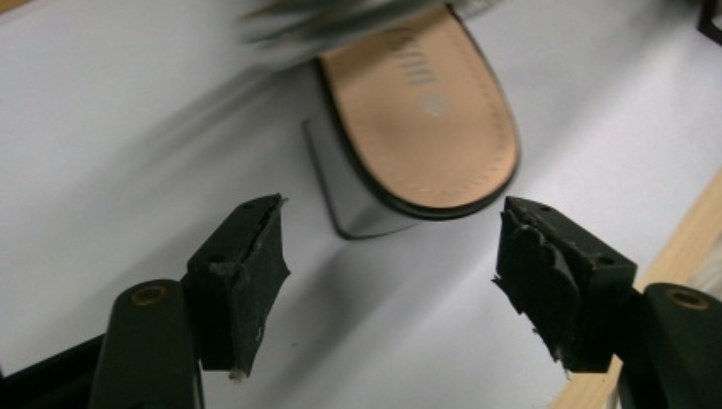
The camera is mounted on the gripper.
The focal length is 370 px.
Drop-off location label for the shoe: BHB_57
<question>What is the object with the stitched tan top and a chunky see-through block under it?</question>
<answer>It is a shoe with a clear block heel.</answer>
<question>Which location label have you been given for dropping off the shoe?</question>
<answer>The shoe's drop-off location label is BHB_57.</answer>
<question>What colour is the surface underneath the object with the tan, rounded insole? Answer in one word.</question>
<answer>White</answer>
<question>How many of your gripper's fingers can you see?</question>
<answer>Two fingers</answer>
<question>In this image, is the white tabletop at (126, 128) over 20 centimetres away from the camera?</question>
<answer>no</answer>
